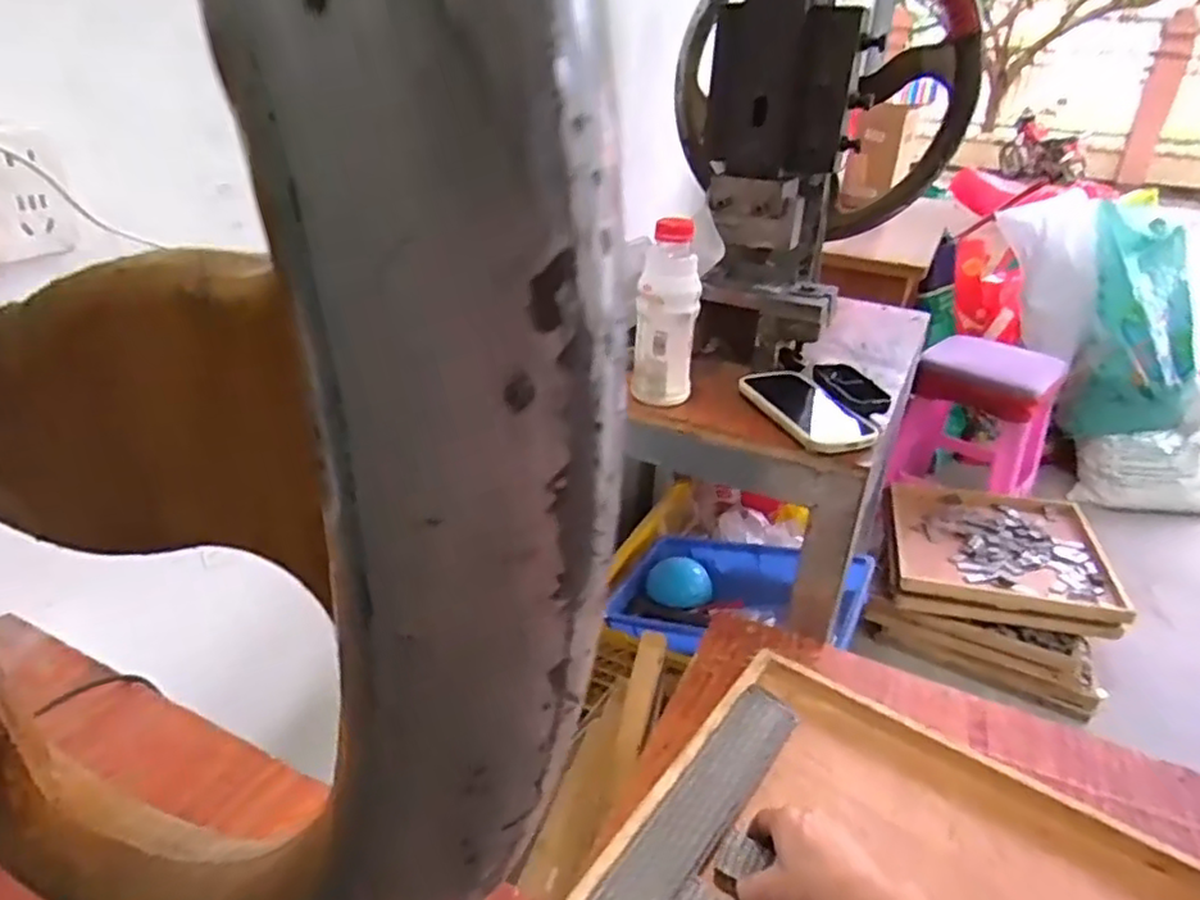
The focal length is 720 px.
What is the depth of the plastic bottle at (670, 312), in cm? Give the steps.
Opposite edges: (675, 216), (659, 407)
Real size ≈ 20.7 cm
Apparent size = √((675 − 659)² + (407 − 216)²) = 192 px
Distance from the camera = focal length × real size ÷ apparent size = 720 × 20.7 ÷ 192 = 77.6 cm
